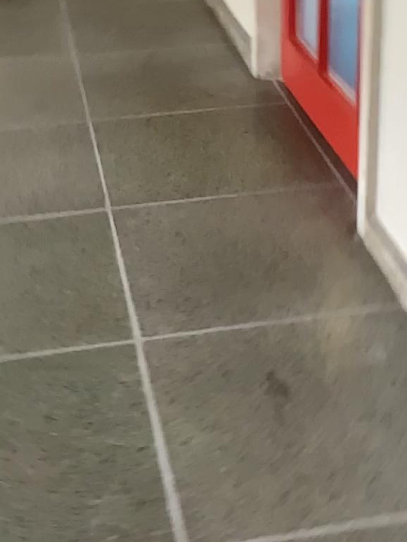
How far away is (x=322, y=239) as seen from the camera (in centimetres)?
302

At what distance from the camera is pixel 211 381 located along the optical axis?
248 cm

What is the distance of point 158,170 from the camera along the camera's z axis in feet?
11.2

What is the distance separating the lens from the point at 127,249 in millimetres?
2992

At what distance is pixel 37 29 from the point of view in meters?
4.59

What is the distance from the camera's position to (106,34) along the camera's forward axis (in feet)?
14.9

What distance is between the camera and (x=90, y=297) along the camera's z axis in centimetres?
279

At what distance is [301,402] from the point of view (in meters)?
2.41

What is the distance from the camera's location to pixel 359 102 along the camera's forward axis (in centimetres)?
290
